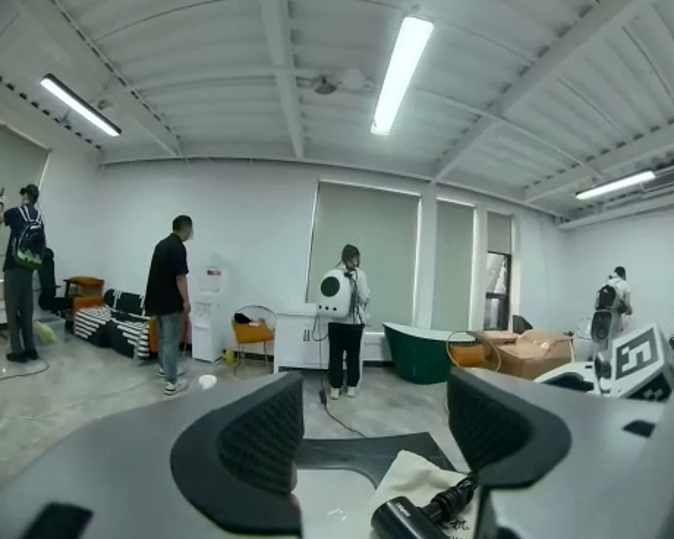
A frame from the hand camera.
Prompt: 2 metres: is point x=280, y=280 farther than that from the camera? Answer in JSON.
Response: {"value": true}

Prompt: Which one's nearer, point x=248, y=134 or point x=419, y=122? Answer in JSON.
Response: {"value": "point x=419, y=122"}

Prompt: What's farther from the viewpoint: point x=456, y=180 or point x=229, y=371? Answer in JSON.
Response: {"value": "point x=456, y=180"}

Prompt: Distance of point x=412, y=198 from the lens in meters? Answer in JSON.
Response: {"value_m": 3.13}

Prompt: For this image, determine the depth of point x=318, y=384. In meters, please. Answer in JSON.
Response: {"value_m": 2.29}

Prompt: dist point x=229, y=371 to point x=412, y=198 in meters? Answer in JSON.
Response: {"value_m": 3.38}

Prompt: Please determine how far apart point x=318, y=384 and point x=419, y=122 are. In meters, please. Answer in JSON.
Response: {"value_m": 3.07}

